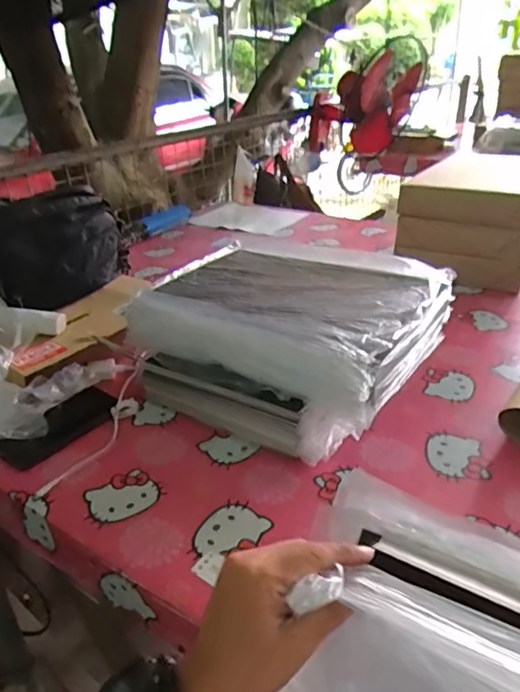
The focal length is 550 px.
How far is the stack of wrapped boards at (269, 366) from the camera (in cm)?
82.7
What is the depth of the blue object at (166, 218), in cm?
154.6
